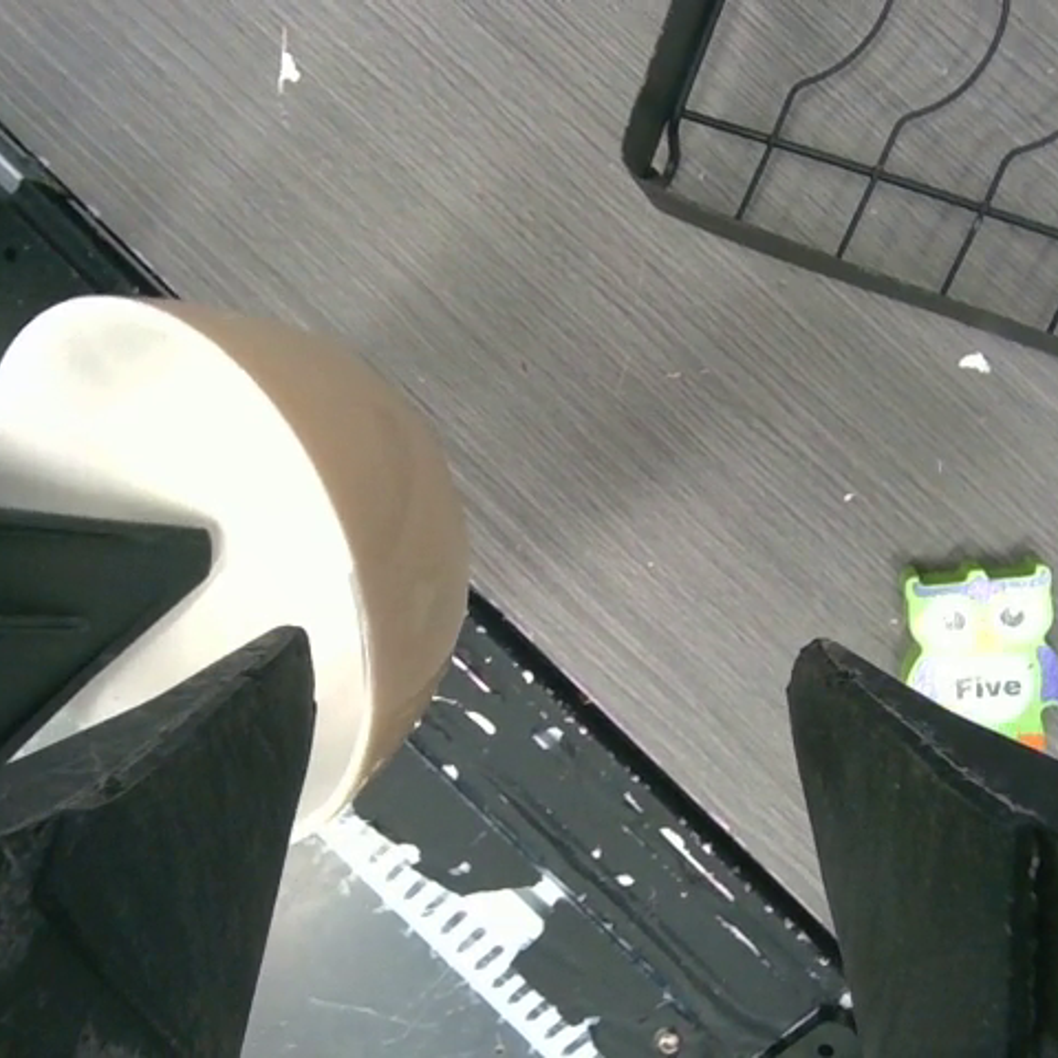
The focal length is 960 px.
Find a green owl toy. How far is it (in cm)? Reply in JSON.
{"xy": [986, 671], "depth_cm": 33.2}
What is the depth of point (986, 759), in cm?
9.2
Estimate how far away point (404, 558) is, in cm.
17.4
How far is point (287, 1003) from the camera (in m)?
0.44
